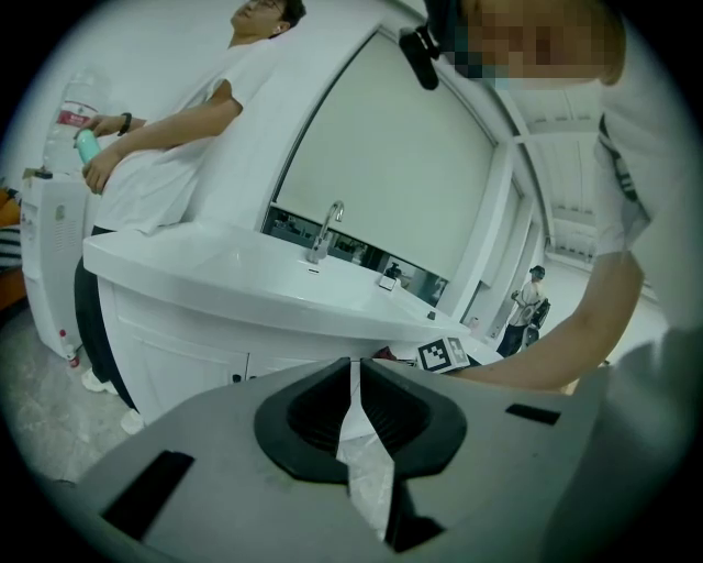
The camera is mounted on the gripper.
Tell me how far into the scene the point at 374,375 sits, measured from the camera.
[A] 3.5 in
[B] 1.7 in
A
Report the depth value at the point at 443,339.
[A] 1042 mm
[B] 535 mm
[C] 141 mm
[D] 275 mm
D
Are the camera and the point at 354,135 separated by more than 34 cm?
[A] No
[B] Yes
B
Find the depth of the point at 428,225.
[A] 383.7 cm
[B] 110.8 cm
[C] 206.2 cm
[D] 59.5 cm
B
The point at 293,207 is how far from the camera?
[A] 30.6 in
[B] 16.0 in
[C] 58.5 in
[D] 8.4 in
A
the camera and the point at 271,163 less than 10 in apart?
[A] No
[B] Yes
A
